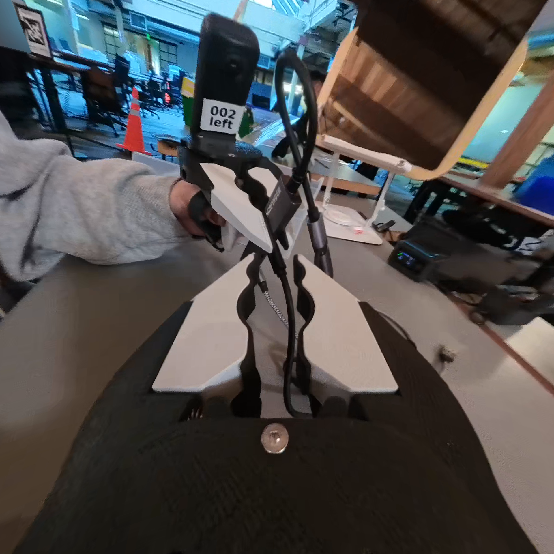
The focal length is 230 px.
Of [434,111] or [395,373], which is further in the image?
[434,111]

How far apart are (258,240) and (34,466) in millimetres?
195

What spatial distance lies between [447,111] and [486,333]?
1.254 feet

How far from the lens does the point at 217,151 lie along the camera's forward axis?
207mm

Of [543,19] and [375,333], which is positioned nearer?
[375,333]

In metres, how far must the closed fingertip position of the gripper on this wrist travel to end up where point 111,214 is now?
0.219

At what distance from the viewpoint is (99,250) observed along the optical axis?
10.71 inches

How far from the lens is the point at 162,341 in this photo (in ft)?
0.257

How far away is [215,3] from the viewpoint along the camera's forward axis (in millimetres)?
4739

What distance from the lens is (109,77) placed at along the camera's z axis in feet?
10.861

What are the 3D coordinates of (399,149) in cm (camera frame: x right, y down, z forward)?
(24.0, -25.0, 45.6)

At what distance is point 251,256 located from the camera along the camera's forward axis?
0.417 feet

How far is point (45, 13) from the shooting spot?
393.4cm

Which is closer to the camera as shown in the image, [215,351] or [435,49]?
[215,351]

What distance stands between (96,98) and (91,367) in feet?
16.041

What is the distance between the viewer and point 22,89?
6.036 ft

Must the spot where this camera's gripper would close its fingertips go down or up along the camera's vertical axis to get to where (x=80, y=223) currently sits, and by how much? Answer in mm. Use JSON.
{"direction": "up", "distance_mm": 47}

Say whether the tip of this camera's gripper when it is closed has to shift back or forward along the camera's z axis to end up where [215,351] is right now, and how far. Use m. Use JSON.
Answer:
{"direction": "back", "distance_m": 0.079}

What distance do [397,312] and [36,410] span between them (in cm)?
39.5

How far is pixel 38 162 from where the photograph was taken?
248 mm

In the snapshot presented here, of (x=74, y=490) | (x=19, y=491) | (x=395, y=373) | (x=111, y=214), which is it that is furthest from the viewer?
(x=111, y=214)

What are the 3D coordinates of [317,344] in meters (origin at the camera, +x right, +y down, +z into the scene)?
(0.013, 0.022, 0.076)

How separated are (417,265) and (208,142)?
390mm

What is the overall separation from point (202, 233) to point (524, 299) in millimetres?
474

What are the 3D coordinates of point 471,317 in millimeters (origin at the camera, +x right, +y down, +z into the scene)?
(309, 65, 371)

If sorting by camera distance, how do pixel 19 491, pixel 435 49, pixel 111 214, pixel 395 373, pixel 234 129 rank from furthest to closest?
1. pixel 435 49
2. pixel 111 214
3. pixel 234 129
4. pixel 19 491
5. pixel 395 373

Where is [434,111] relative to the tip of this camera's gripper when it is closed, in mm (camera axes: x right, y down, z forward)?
(285, -287, 268)
